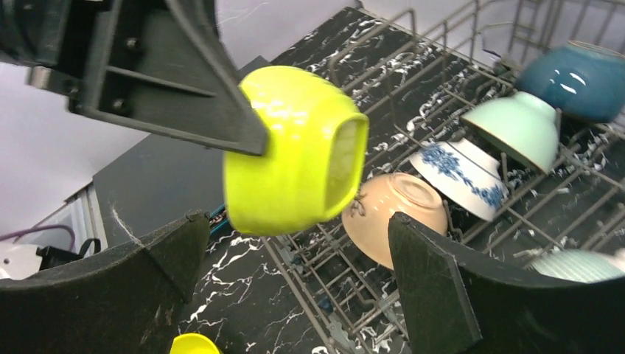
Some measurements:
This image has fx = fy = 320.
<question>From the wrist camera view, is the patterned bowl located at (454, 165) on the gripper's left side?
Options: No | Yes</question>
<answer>No</answer>
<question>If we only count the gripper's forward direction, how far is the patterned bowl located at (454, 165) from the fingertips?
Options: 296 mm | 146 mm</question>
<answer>146 mm</answer>
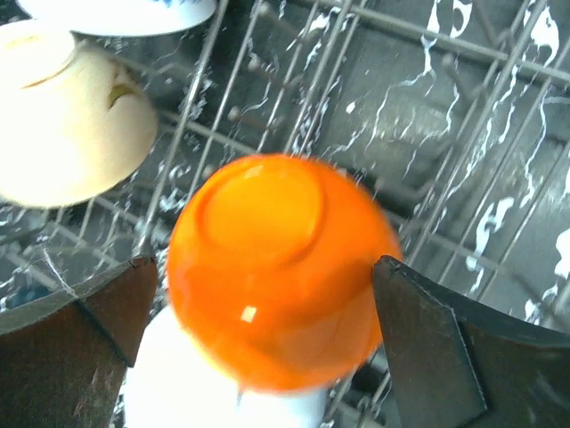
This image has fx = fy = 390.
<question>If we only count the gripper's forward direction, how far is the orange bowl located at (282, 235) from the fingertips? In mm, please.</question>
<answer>6 mm</answer>
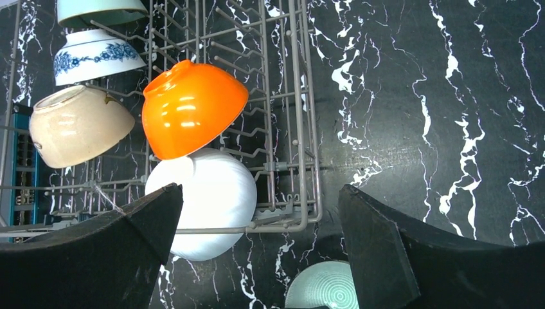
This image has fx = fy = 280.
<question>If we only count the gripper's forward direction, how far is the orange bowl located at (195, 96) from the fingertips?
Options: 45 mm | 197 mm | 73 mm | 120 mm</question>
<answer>120 mm</answer>
